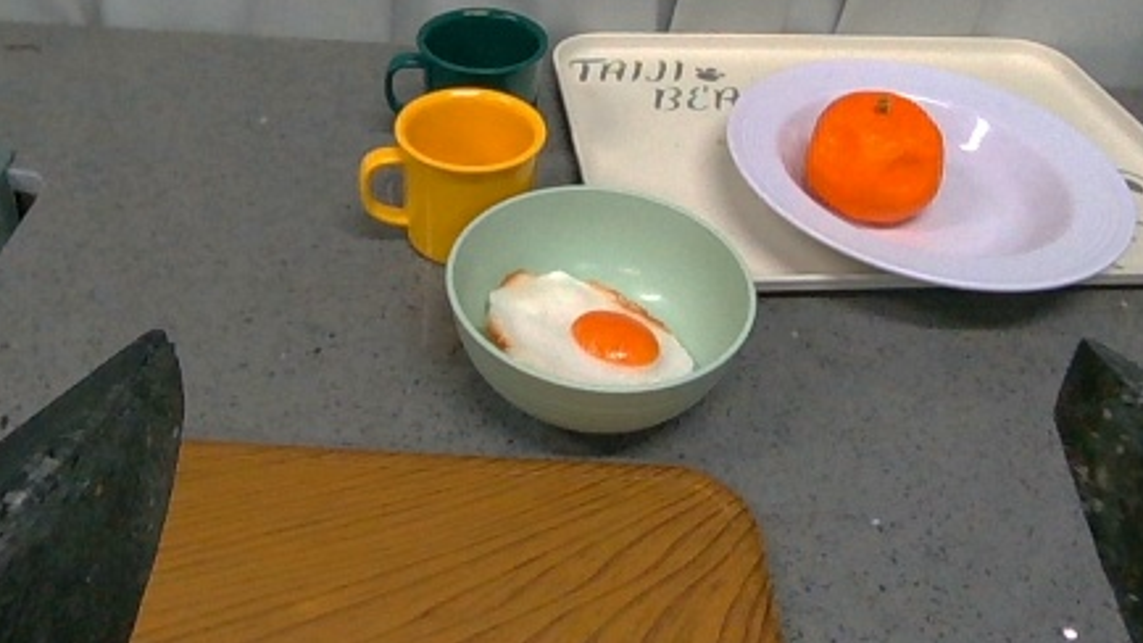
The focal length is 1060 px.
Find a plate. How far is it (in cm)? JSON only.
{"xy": [1033, 209], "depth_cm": 61.0}
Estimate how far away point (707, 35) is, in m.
0.745
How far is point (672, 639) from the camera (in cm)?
36.5
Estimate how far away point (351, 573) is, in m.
0.379
